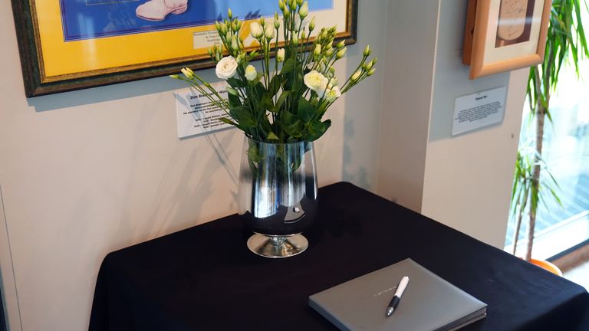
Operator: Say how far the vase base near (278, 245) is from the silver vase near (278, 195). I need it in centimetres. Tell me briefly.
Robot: Approximately 16 cm.
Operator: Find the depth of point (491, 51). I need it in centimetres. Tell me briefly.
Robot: Looks like 262 cm.
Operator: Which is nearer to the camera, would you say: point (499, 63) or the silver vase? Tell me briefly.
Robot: The silver vase.
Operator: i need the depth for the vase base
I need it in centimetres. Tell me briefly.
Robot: About 236 cm from the camera.
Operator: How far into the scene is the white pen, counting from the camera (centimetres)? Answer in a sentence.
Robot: It's roughly 213 cm from the lens.
